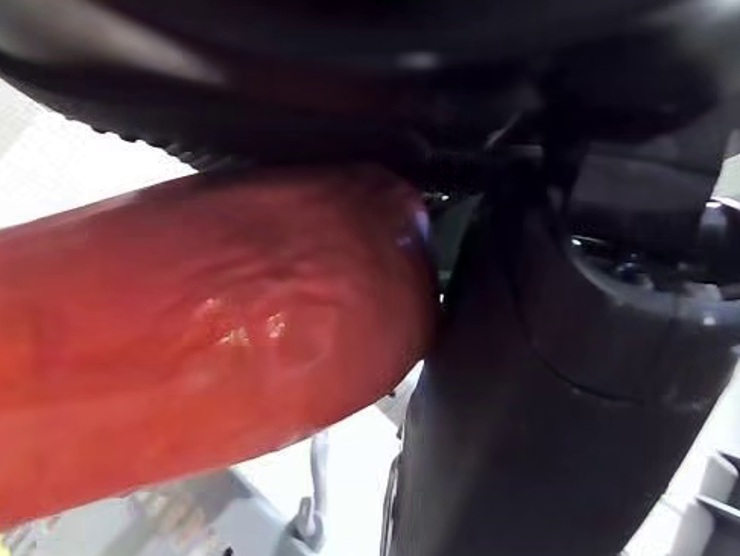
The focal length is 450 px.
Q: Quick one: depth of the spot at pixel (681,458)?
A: It's 5.1 centimetres away.
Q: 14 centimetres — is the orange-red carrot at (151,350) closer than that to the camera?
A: yes
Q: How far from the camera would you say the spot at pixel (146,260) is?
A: 6.0 centimetres from the camera.
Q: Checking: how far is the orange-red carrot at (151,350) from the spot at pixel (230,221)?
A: Estimated: 1.9 centimetres.
